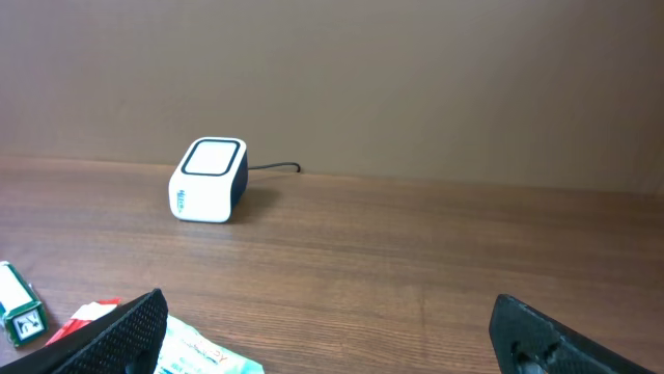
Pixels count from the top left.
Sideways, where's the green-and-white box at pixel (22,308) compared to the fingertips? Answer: 26.1 cm left
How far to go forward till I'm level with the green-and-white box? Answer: Around 14.1 cm
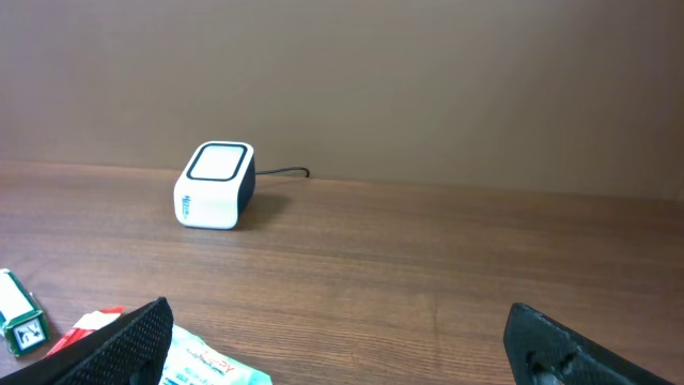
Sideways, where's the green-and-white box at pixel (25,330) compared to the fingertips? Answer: 26.3 cm left
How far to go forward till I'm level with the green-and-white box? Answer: Around 13.9 cm
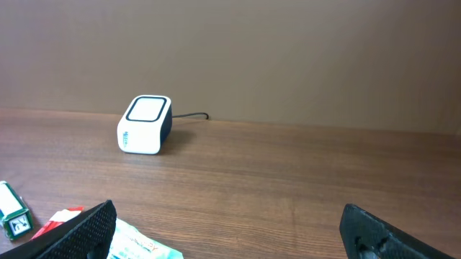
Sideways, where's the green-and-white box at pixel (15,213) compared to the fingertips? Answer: 26.1 cm left
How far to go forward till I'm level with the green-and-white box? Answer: Around 14.1 cm
